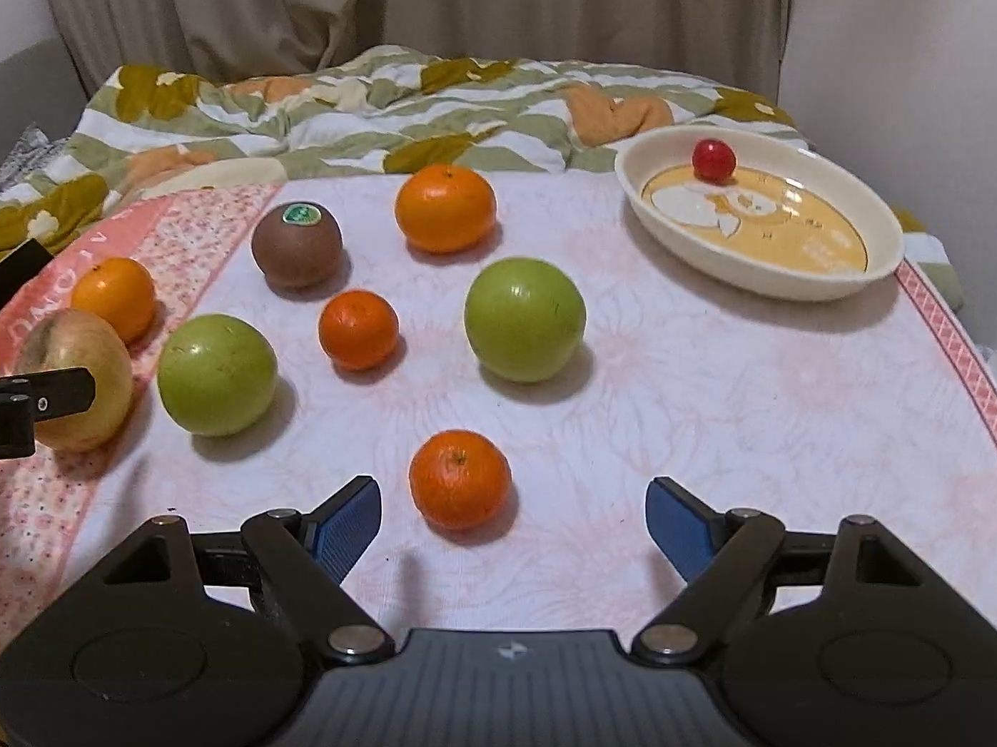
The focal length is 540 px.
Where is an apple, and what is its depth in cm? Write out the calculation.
Pixel: (524, 314)
Endpoints: (525, 257), (525, 382)
Size in pixels = 382 − 257 = 125 px
Real size ≈ 5.2 cm
Depth = focal length × real size ÷ size in pixels = 540 × 5.2 ÷ 125 = 22.5 cm
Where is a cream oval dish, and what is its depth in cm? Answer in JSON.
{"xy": [794, 227], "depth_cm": 32.3}
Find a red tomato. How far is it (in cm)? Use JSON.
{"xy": [715, 163], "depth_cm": 35.2}
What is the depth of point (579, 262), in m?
0.301
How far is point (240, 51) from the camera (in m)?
1.161
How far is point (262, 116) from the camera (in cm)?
93.1
